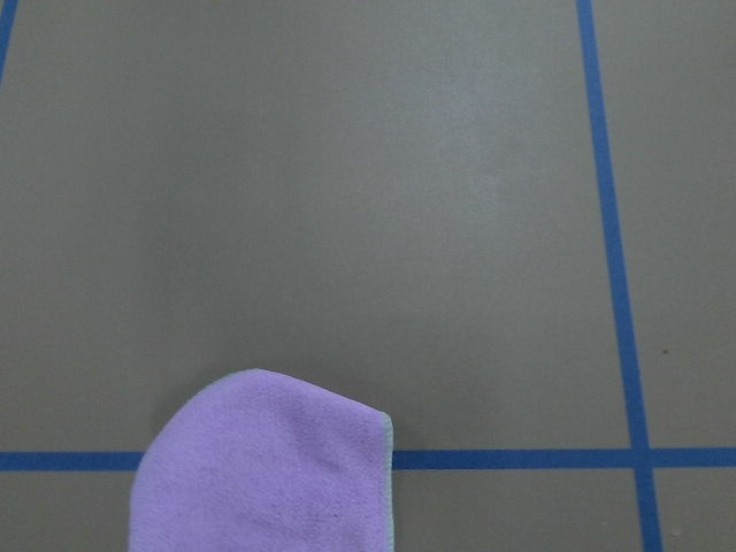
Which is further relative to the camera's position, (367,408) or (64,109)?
(64,109)

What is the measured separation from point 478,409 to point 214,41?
29.1cm

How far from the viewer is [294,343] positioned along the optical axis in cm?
30.5

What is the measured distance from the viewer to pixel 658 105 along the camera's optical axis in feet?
1.109

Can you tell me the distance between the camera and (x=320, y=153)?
335mm

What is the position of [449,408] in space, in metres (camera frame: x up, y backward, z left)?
(-0.074, -0.294, -0.044)

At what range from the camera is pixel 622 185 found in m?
0.325

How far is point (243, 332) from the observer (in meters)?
0.307

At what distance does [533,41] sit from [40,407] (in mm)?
376

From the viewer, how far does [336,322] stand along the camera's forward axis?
0.307 metres

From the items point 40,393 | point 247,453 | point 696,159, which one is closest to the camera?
point 247,453

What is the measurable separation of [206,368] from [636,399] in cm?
24.1

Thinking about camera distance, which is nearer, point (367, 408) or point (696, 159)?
point (367, 408)

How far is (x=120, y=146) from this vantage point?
33.9cm

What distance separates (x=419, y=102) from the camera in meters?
0.342

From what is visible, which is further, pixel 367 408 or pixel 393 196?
pixel 393 196

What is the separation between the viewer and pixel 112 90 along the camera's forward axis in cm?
35.0

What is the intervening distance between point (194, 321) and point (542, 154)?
0.233m

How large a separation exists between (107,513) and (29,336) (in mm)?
112

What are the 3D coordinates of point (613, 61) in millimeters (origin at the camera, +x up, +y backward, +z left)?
(139, -347, -160)

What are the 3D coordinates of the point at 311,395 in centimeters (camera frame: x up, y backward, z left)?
(-6.3, -27.9, 3.1)

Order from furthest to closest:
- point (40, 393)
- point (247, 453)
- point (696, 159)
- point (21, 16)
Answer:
point (21, 16)
point (696, 159)
point (40, 393)
point (247, 453)

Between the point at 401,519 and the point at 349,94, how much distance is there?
0.256m
